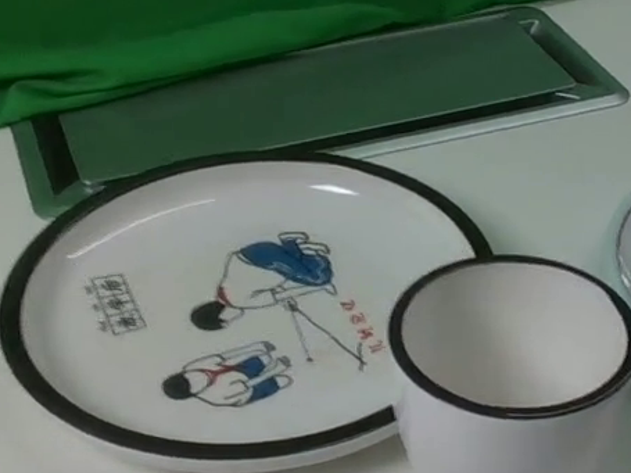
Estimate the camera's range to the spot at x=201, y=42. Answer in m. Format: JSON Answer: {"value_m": 0.650}
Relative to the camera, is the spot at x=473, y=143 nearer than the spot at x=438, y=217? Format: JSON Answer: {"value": false}
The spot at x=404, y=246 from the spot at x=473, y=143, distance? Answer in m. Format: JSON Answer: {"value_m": 0.104}
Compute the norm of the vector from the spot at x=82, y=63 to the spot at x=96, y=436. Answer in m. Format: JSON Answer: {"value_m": 0.271}
